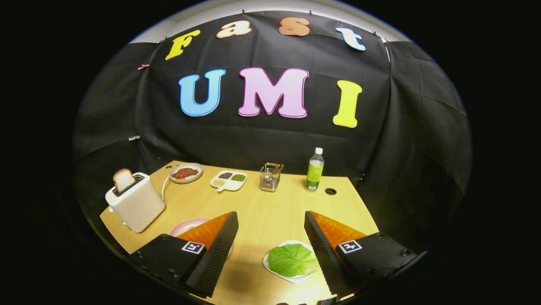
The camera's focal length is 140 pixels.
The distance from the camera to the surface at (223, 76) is 0.592 meters.
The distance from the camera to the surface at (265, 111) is 0.678 meters.
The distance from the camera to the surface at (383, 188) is 0.730 meters.
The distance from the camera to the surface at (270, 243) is 0.326 meters.
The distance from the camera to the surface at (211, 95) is 0.640 meters.
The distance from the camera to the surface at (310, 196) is 0.548 meters.
